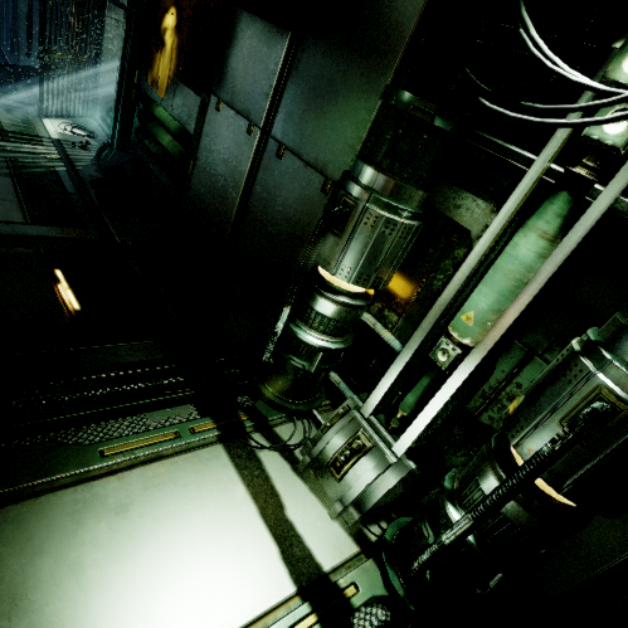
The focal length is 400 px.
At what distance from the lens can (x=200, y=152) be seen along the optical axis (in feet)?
21.7

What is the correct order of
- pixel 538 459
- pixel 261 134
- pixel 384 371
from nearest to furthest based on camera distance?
pixel 538 459 → pixel 384 371 → pixel 261 134

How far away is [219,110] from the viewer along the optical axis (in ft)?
20.1

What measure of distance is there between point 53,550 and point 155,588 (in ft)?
2.26

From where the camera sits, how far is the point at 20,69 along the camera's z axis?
11711 millimetres

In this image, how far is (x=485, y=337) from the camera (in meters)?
2.83

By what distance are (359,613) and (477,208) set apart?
128 inches

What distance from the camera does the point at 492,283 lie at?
2.81 metres

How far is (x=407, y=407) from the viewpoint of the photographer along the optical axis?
3392 mm

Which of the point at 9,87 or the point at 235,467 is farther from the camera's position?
the point at 9,87

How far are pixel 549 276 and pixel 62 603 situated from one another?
3.50 metres

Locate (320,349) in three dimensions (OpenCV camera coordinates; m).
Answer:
(0.05, 0.33, 3.79)

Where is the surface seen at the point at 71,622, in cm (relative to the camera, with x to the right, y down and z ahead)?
(-139, 177, 217)

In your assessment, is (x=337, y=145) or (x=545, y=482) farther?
(x=337, y=145)

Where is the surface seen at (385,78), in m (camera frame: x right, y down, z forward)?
(0.67, -2.21, 3.93)

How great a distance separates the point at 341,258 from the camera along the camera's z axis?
3320 mm

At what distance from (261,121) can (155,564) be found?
16.6ft

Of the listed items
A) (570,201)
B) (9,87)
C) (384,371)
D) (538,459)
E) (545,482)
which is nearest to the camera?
(538,459)

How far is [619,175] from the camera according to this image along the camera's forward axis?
7.51ft

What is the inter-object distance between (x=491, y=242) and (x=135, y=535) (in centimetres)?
316

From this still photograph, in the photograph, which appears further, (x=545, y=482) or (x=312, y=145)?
(x=312, y=145)

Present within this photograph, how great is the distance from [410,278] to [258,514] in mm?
2470

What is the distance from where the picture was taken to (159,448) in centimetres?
324
